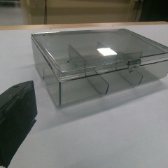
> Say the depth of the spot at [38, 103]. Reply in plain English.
The distance between the lens and the spot at [38, 103] is 18.2 centimeters.
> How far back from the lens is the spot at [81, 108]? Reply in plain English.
The picture puts the spot at [81, 108] at a depth of 18.0 centimeters.
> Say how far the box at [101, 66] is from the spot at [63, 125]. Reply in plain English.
Taking depth into account, the box at [101, 66] and the spot at [63, 125] are 7.5 centimeters apart.
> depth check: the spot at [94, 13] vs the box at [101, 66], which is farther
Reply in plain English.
Of the spot at [94, 13] and the box at [101, 66], the one with the larger depth is the spot at [94, 13].
